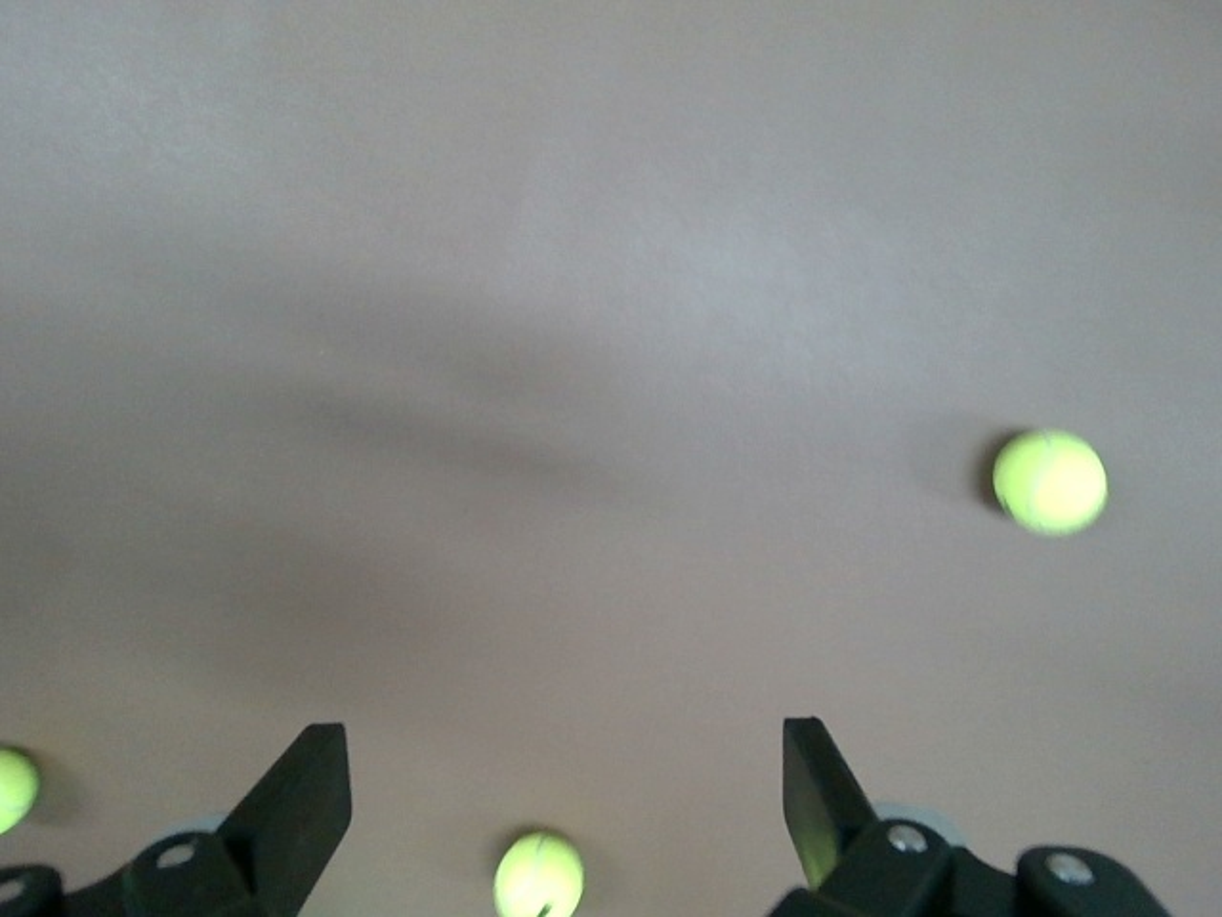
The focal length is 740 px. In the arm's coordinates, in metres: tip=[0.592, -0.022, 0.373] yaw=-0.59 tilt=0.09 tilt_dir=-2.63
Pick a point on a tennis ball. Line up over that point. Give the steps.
Tennis ball: pixel (1051, 478)
Going straight down, the gripper lands at: (616, 443)
Gap right in the picture ≈ 0.282 m
Gap up in the picture ≈ -0.016 m
Picture right, in the arm's axes = (cos(yaw), sin(yaw)) = (cos(-0.59), sin(-0.59)) = (0.831, -0.556)
Picture up, in the arm's axes = (-sin(yaw), cos(yaw)) = (0.556, 0.831)
Move = gap right × picture right + gap up × picture up = 0.282 × (0.831, -0.556) + (-0.016) × (0.556, 0.831) = (0.225, -0.170) m
New position = tip + move = (0.592, -0.022) + (0.225, -0.170) = (0.817, -0.192) m
Length of the move = √(0.225² + (-0.170)²) = 0.282 m
Lined up to begin with (within 0.02 m)? 0.282 ≥ 0.02, so no
